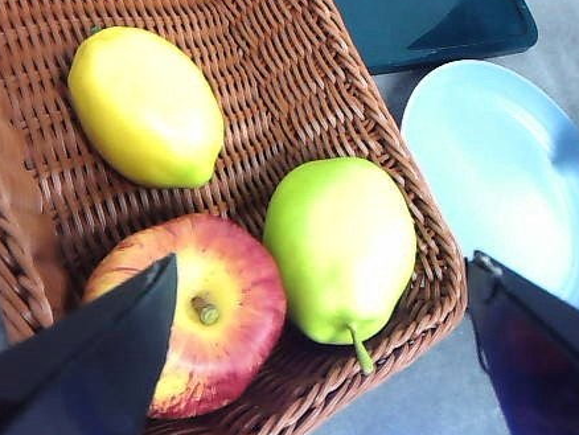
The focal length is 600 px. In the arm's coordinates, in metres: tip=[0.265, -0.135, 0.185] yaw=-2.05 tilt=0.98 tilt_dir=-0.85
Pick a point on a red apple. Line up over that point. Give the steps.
Red apple: at (202, 308)
Where the gripper would land: (136, 404)
Gap right in the picture ≈ 0.004 m
Gap up in the picture ≈ 0.023 m
Picture right, in the arm's axes = (cos(yaw), sin(yaw)) = (cos(-2.05), sin(-2.05)) = (-0.461, -0.887)
Picture up, in the arm's axes = (-sin(yaw), cos(yaw)) = (0.887, -0.461)
Move = gap right × picture right + gap up × picture up = 0.004 × (-0.461, -0.887) + 0.023 × (0.887, -0.461) = (0.019, -0.014) m
New position = tip + move = (0.265, -0.135) + (0.019, -0.014) = (0.284, -0.149) m
Distance to move = √(0.019² + (-0.014)²) = 0.024 m
Lined up before moving (within 0.02 m)? 0.024 ≥ 0.02, so no
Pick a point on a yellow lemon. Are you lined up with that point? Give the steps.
Yellow lemon: at (147, 105)
Where the gripper would land: (136, 404)
Gap right in the picture ≈ -0.026 m
Gap up in the picture ≈ 0.108 m
Picture right, in the arm's axes = (cos(yaw), sin(yaw)) = (cos(-2.05), sin(-2.05)) = (-0.461, -0.887)
Picture up, in the arm's axes = (-sin(yaw), cos(yaw)) = (0.887, -0.461)
Move = gap right × picture right + gap up × picture up = -0.026 × (-0.461, -0.887) + 0.108 × (0.887, -0.461) = (0.108, -0.027) m
New position = tip + move = (0.265, -0.135) + (0.108, -0.027) = (0.373, -0.162) m
Distance to move = √(0.108² + (-0.027)²) = 0.111 m
Lined up (within 0.02 m)? 0.111 ≥ 0.02, so no
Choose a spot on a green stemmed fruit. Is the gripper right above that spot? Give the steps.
Green stemmed fruit: at (343, 243)
Where the gripper would land: (136, 404)
Gap right in the picture ≈ 0.058 m
Gap up in the picture ≈ 0.055 m
Picture right, in the arm's axes = (cos(yaw), sin(yaw)) = (cos(-2.05), sin(-2.05)) = (-0.461, -0.887)
Picture up, in the arm's axes = (-sin(yaw), cos(yaw)) = (0.887, -0.461)
Move = gap right × picture right + gap up × picture up = 0.058 × (-0.461, -0.887) + 0.055 × (0.887, -0.461) = (0.022, -0.077) m
New position = tip + move = (0.265, -0.135) + (0.022, -0.077) = (0.287, -0.212) m
Distance to move = √(0.022² + (-0.077)²) = 0.080 m
Lined up (within 0.02 m)? 0.080 ≥ 0.02, so no
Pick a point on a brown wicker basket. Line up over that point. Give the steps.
Brown wicker basket: at (288, 73)
Where the gripper would land: (136, 404)
Gap right in the picture ≈ 0.050 m
Gap up in the picture ≈ 0.170 m
Picture right, in the arm's axes = (cos(yaw), sin(yaw)) = (cos(-2.05), sin(-2.05)) = (-0.461, -0.887)
Picture up, in the arm's axes = (-sin(yaw), cos(yaw)) = (0.887, -0.461)
Move = gap right × picture right + gap up × picture up = 0.050 × (-0.461, -0.887) + 0.170 × (0.887, -0.461) = (0.128, -0.123) m
New position = tip + move = (0.265, -0.135) + (0.128, -0.123) = (0.393, -0.258) m
Distance to move = √(0.128² + (-0.123)²) = 0.178 m
Lined up before moving (within 0.02 m)? 0.178 ≥ 0.02, so no
